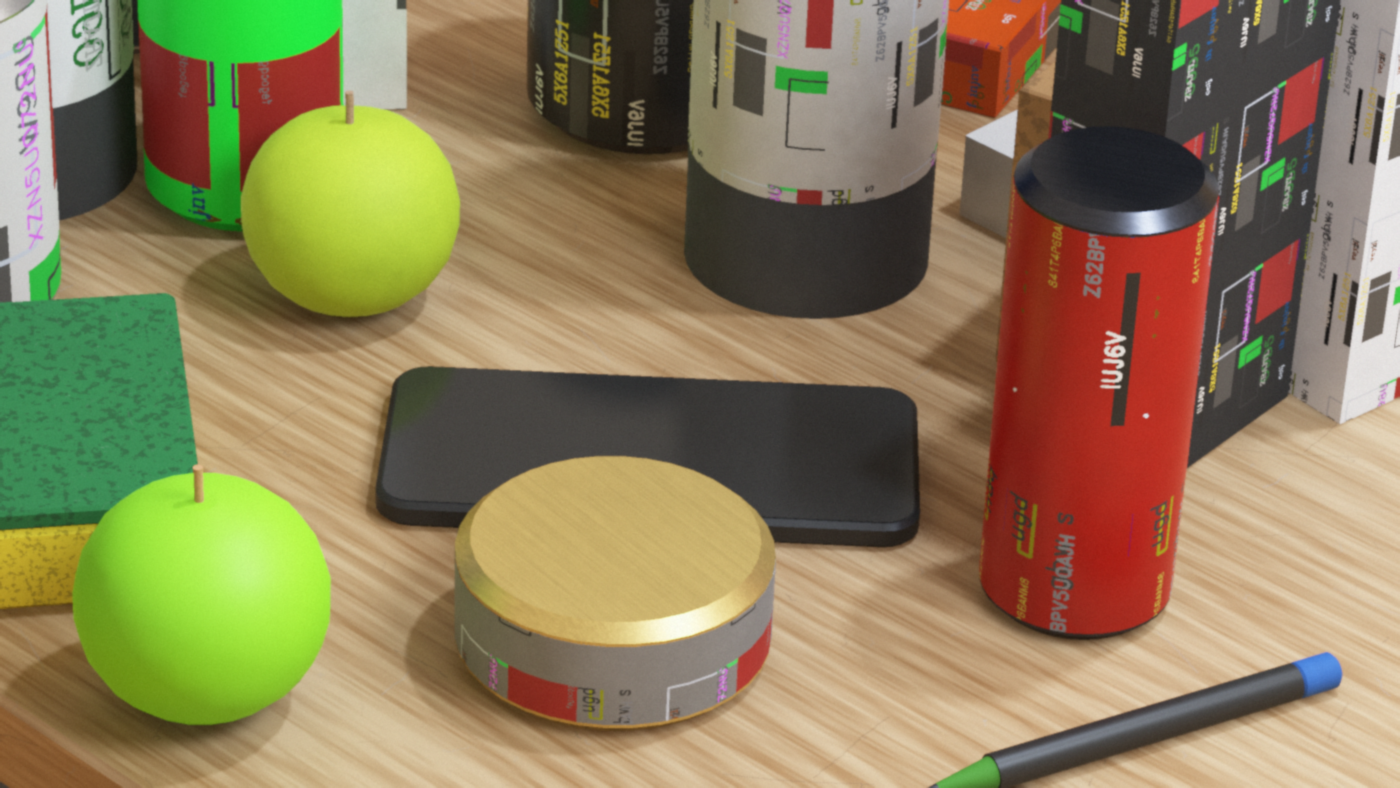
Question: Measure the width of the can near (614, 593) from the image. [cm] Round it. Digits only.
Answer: 8

